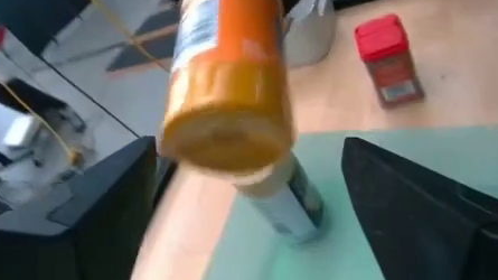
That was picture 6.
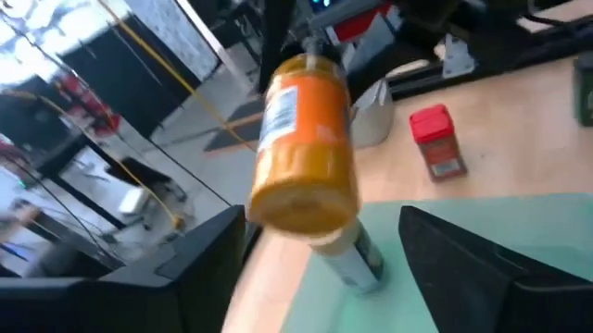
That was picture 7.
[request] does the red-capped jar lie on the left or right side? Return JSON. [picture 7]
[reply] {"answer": "right"}
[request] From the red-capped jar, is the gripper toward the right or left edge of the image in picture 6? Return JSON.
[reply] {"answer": "left"}
